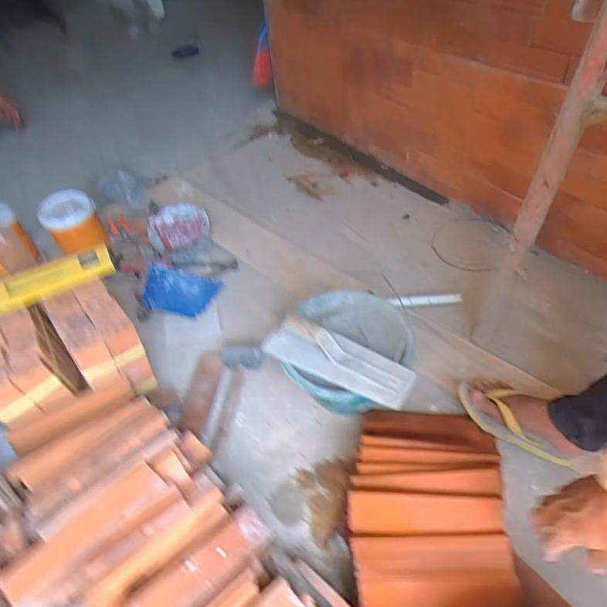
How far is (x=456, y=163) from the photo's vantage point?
4.281ft

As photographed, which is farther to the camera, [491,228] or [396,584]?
[491,228]

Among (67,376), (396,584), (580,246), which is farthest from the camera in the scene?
(580,246)

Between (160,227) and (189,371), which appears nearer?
(189,371)

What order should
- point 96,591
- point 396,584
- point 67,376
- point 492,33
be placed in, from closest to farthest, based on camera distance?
point 96,591 → point 396,584 → point 67,376 → point 492,33

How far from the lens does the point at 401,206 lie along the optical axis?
1.431 m

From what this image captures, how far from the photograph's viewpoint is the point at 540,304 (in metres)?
1.095

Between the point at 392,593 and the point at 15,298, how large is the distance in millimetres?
930

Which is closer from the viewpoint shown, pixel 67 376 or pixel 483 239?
pixel 67 376

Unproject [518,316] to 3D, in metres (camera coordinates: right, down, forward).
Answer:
(0.539, 0.032, 1.076)

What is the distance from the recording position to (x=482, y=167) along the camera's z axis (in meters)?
1.271

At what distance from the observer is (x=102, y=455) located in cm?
73.1

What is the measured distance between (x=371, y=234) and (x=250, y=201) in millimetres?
429

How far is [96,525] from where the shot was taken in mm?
620

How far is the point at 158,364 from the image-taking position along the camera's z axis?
105.0cm

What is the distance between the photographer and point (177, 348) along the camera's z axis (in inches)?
43.17

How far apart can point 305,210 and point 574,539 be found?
3.891 feet

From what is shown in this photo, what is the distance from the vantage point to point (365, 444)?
2.551ft

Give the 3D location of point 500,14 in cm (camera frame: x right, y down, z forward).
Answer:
(46.6, -68.3, 101.4)

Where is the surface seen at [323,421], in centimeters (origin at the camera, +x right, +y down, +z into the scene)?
(4.6, 26.4, 96.2)

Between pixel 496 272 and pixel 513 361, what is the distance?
28.6cm

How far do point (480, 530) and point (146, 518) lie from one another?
503mm

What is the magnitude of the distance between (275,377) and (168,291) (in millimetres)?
408
